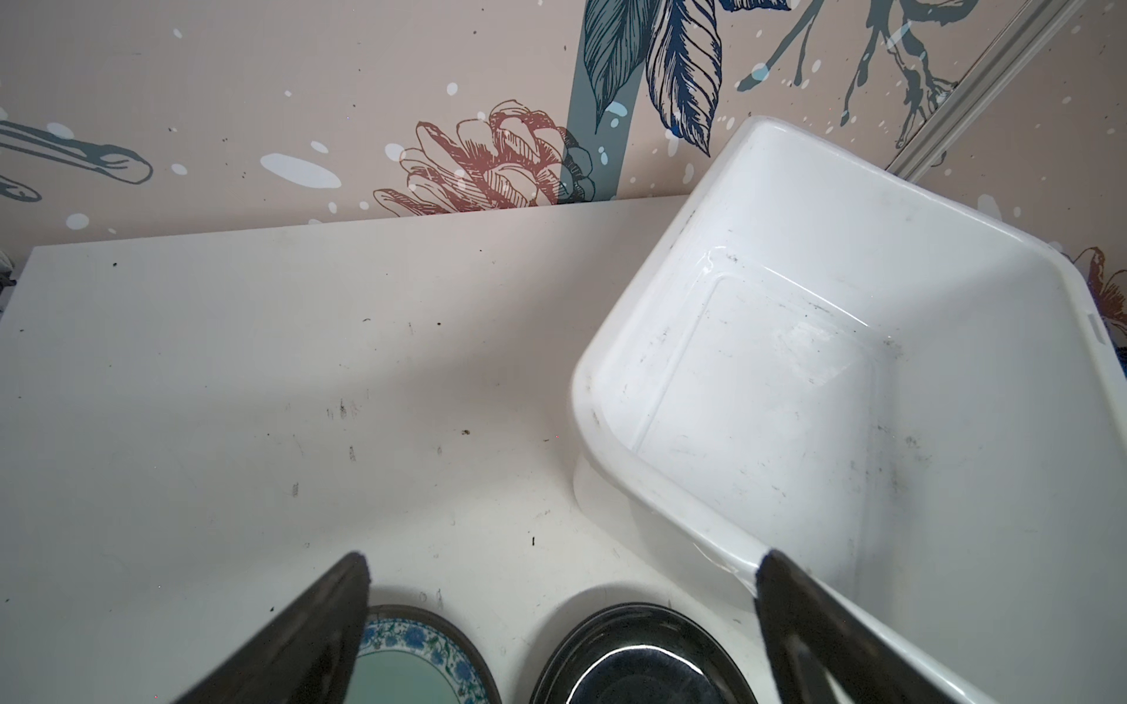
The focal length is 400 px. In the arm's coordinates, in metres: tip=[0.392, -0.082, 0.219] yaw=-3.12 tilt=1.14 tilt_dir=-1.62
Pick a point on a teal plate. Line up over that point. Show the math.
Teal plate: pixel (420, 663)
Spot straight below the gripper: (505, 639)
Error right in the picture ≈ -0.049 m
Error up in the picture ≈ -0.012 m
Picture right, in the arm's axes = (cos(yaw), sin(yaw)) = (cos(-3.12), sin(-3.12)) = (-1.000, -0.022)
Picture up, in the arm's axes = (-sin(yaw), cos(yaw)) = (0.022, -1.000)
Move = error right × picture right + error up × picture up = -0.049 × (-1.000, -0.022) + (-0.012) × (0.022, -1.000) = (0.049, 0.013) m
Goal = tip + move = (0.392, -0.082) + (0.049, 0.013) = (0.441, -0.069) m
Length of the move = √(0.049² + 0.013²) = 0.051 m
Lined up to begin with (within 0.02 m)? 0.051 ≥ 0.02, so no
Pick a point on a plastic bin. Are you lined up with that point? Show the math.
Plastic bin: pixel (851, 387)
Spot straight below the gripper: (505, 639)
Error right in the picture ≈ 0.349 m
Error up in the picture ≈ 0.206 m
Picture right, in the arm's axes = (cos(yaw), sin(yaw)) = (cos(-3.12), sin(-3.12)) = (-1.000, -0.022)
Picture up, in the arm's axes = (-sin(yaw), cos(yaw)) = (0.022, -1.000)
Move = error right × picture right + error up × picture up = 0.349 × (-1.000, -0.022) + 0.206 × (0.022, -1.000) = (-0.344, -0.214) m
Goal = tip + move = (0.392, -0.082) + (-0.344, -0.214) = (0.048, -0.296) m
Length of the move = √((-0.344)² + (-0.214)²) = 0.405 m
Lined up (within 0.02 m)? 0.405 ≥ 0.02, so no
